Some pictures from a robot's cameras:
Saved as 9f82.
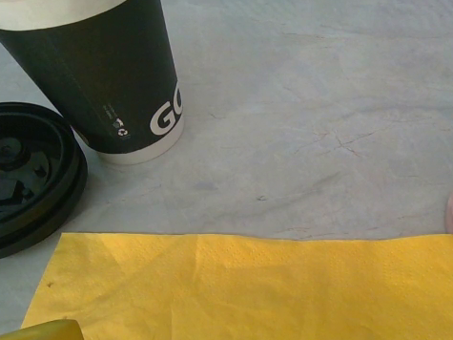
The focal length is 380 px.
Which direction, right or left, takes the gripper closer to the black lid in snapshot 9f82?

left

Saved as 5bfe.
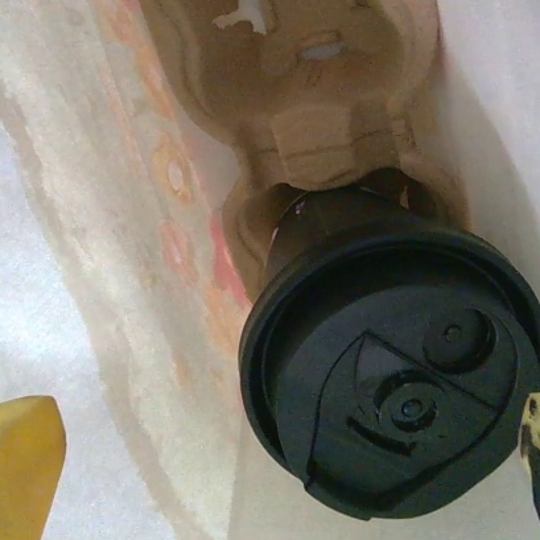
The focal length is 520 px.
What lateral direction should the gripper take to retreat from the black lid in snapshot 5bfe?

left

